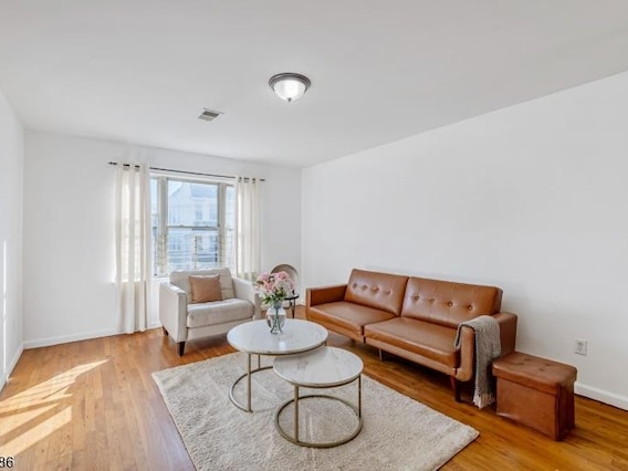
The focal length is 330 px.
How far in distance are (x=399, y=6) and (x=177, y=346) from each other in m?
3.62

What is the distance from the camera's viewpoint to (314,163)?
5333 millimetres

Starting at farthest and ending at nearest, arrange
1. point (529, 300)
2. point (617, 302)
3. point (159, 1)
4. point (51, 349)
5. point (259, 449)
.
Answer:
1. point (51, 349)
2. point (529, 300)
3. point (617, 302)
4. point (259, 449)
5. point (159, 1)

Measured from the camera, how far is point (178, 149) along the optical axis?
4.44m

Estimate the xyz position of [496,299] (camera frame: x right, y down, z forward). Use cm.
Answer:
(160, 56, 289)

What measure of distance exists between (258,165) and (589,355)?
458 centimetres

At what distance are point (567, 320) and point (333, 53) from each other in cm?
275

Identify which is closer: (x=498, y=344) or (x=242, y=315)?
(x=498, y=344)

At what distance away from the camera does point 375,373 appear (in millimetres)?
3036

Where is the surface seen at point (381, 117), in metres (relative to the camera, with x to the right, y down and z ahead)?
(0.68, -1.18, 3.28)

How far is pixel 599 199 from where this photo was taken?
100 inches

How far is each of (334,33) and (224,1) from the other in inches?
24.6

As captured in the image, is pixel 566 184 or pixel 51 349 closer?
pixel 566 184

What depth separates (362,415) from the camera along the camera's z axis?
2.31 metres

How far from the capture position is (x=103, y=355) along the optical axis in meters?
3.37

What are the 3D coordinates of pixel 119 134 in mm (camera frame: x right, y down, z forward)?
(-2235, -1165, 3721)

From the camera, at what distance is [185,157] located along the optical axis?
4566mm

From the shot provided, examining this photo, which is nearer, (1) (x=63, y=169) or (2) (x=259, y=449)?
(2) (x=259, y=449)

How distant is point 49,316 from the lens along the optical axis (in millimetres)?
3663

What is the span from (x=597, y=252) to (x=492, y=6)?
2020mm

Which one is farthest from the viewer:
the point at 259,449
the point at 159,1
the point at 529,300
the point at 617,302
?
the point at 529,300

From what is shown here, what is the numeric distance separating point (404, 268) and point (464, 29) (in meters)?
2.68

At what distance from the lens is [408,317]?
135 inches
